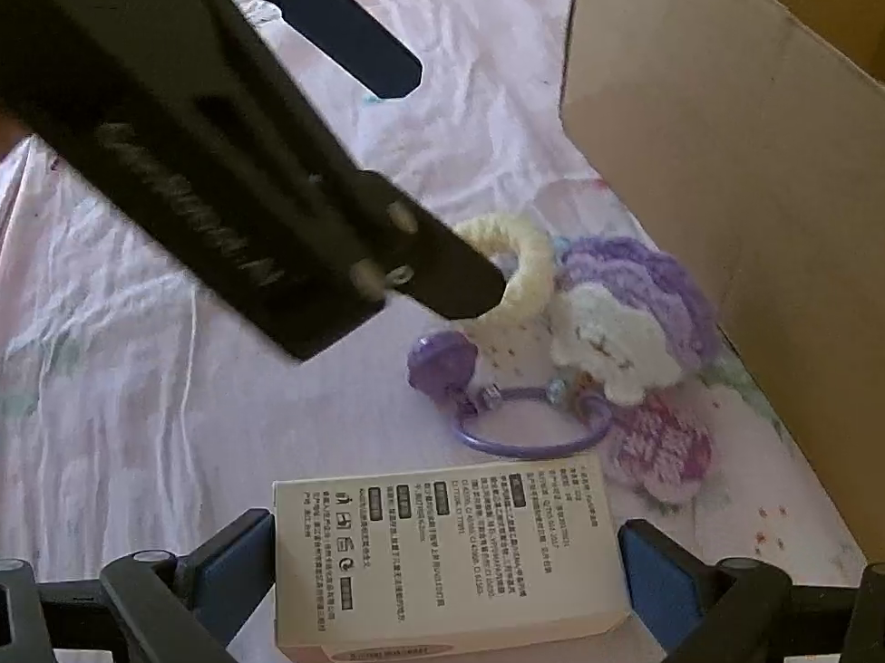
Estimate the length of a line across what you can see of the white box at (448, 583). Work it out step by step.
Physical size ~ 3.8 cm
Edge pixels: (437, 470), (456, 654)
Size in the image = sqrt((456 - 437)**2 + (654 - 470)**2) = 185 px
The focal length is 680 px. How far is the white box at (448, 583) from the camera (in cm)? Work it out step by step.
Depth = focal length * physical size / size in the image = 680 * 3.8 / 185 = 14.0 cm
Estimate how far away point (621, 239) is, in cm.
18.7
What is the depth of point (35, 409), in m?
0.188
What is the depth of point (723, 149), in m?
0.173
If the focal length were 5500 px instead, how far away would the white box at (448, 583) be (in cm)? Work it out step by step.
Depth = focal length * physical size / size in the image = 5500 * 3.8 / 185 = 113.0 cm
